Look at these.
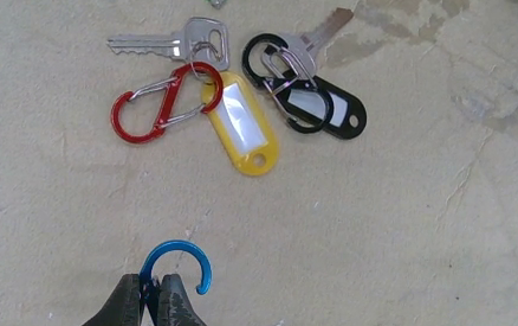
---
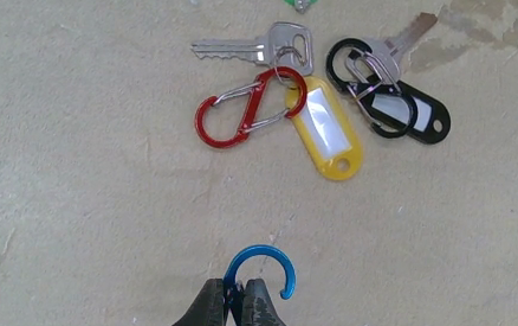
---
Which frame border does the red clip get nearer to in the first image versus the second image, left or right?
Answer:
left
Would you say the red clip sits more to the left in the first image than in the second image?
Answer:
yes
